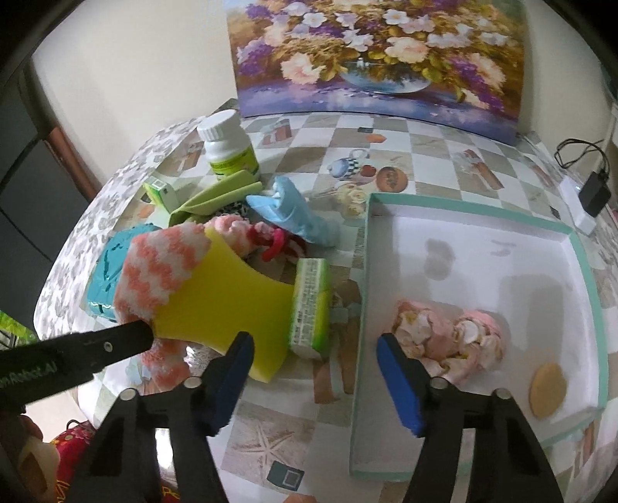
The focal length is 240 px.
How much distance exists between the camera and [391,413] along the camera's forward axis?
14.3 cm

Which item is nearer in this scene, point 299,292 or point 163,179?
point 299,292

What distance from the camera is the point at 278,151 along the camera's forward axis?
32.9 centimetres

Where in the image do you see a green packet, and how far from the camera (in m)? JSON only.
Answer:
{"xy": [309, 306], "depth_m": 0.148}

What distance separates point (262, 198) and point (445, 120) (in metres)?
0.390

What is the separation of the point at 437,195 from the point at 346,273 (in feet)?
0.501

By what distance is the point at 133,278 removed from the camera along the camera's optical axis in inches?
4.18

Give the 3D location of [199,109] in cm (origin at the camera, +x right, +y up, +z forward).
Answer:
(-32.4, 46.5, 50.2)

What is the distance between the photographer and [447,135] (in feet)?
1.013

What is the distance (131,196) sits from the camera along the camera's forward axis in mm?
353

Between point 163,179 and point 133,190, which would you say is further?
point 133,190

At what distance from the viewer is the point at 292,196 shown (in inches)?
6.91

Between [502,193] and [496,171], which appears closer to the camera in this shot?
[502,193]

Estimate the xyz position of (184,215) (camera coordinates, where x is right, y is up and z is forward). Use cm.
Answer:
(-12.9, 5.8, 20.8)

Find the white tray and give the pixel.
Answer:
(572, 240)

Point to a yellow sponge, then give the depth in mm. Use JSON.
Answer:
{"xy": [228, 306], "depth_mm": 136}

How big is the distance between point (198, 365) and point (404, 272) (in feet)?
0.654

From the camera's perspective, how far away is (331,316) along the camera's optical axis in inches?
7.52

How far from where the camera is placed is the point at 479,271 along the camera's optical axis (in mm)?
185

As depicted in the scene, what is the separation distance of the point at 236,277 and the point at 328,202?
15.4cm
